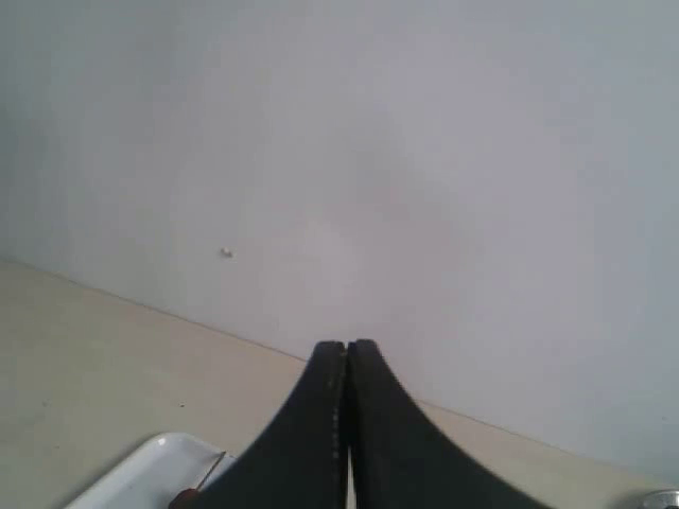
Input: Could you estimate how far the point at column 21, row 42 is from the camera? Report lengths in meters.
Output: 0.750
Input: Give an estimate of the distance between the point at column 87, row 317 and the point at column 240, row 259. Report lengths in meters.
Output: 0.245
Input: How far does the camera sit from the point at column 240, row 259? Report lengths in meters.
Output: 0.715
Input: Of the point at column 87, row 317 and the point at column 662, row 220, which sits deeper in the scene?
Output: point at column 87, row 317
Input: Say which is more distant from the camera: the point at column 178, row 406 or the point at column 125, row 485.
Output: point at column 178, row 406
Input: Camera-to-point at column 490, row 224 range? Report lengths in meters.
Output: 0.561
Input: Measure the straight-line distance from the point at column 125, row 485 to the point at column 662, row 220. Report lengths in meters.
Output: 0.556
